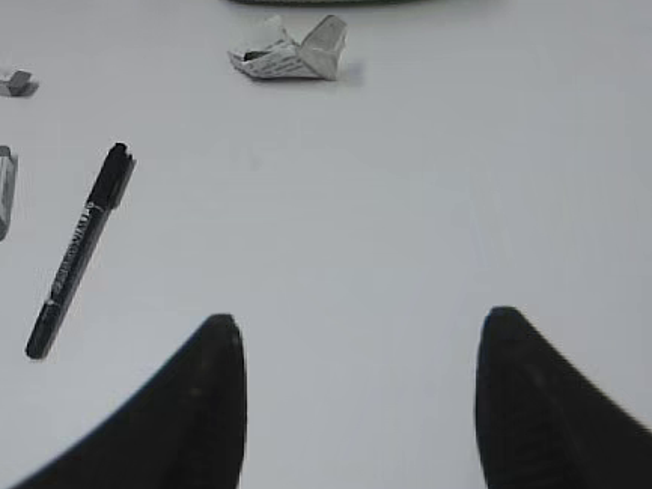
Prompt: Is pixel x=502, y=476 less than 0.056 m away from where the picture was taken?
Response: nope

Prompt: need distance pixel x=505, y=220 to pixel x=359, y=252
(in m)
Response: 0.083 m

Prompt: Depth reading at pixel x=164, y=468 (m)?
Response: 0.079 m

Prompt: How far does the camera sit from pixel x=475, y=459 (m)?
Response: 0.329 m

Prompt: I'd like the distance from the camera to pixel x=505, y=220. (in m)
Response: 0.402 m

Prompt: Figure out whether pixel x=196, y=140 or pixel x=178, y=364 is nearer the camera.
Response: pixel x=178, y=364

Prompt: From where this photo was taken, how far away is pixel x=359, y=252 (m)?
Response: 0.395 m

Prompt: How far off is pixel x=475, y=459 from pixel x=196, y=140 (m)?
Response: 0.245 m

